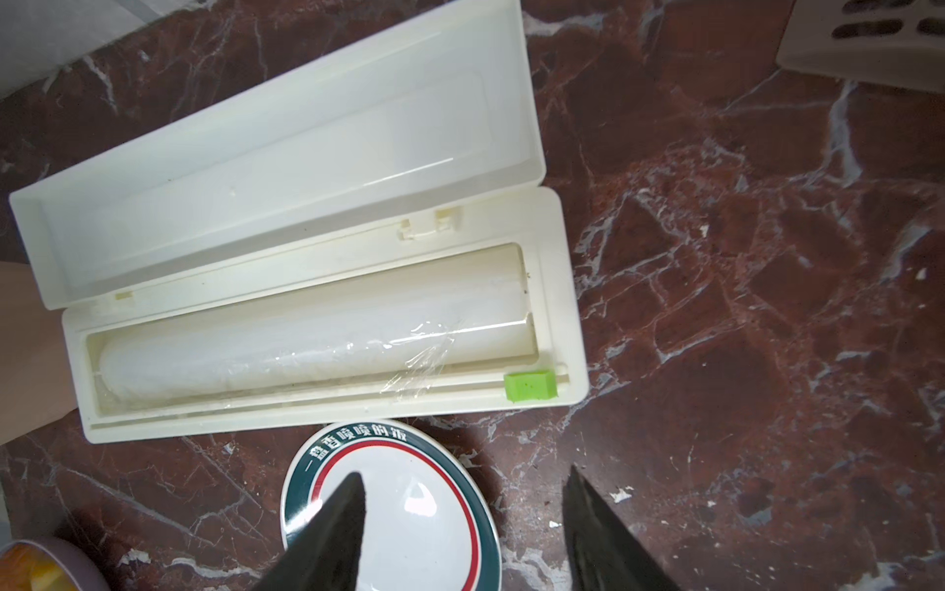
The approach-axis offset between the TCP and the plate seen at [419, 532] is 9.2 cm.
Ignoring sideways offset, the plastic wrap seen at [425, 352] is ahead of the fingertips along the tool axis by 7.6 cm.
In the gripper's forward direction, the gap from the tips to the green slider measures 5.2 cm.
In its own frame, the gripper should go toward the plate by 3.4 cm left and 17.9 cm down.
Measured sideways from the fingers, the position of the green slider is 2.9 cm right.
